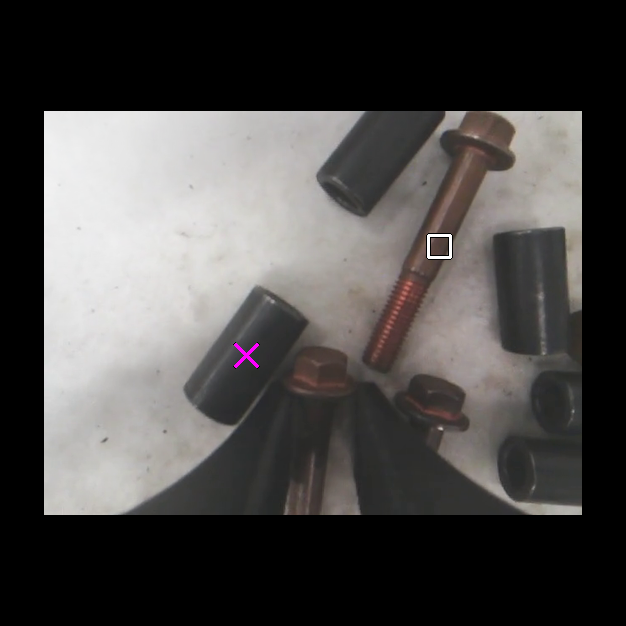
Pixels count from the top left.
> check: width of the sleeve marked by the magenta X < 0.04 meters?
Yes.
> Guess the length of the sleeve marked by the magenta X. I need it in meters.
0.033 meters.
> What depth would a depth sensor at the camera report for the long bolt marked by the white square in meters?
0.109 meters.
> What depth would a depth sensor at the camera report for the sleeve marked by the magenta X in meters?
0.100 meters.
